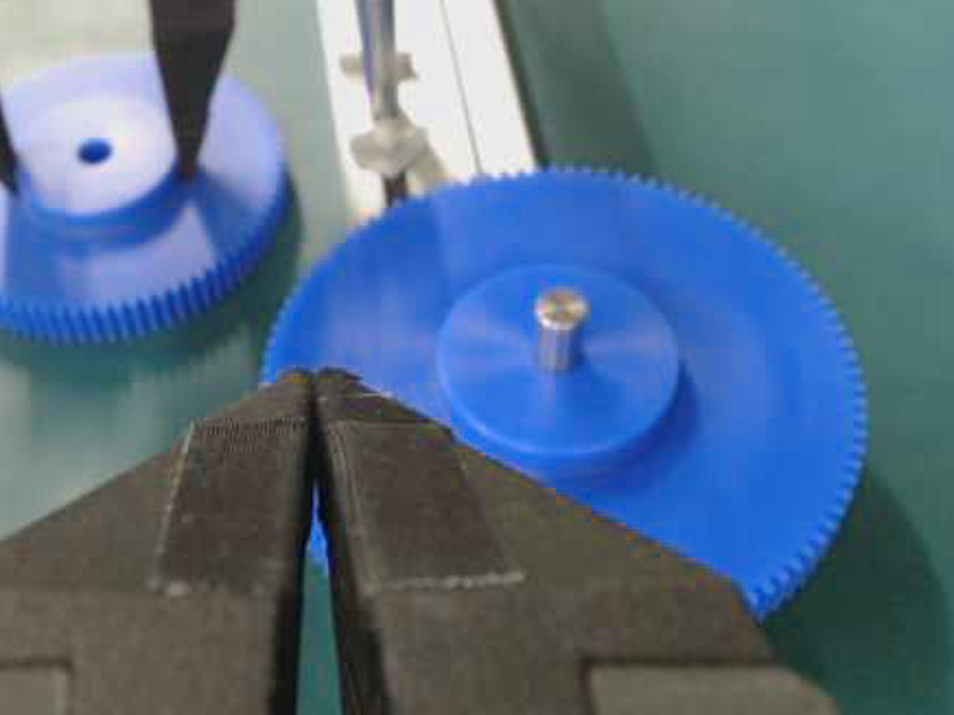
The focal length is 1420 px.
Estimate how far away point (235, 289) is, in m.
0.47
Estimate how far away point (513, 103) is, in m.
0.47
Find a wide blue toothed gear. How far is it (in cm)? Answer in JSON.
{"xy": [701, 423], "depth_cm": 35.7}
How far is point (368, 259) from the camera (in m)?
0.40
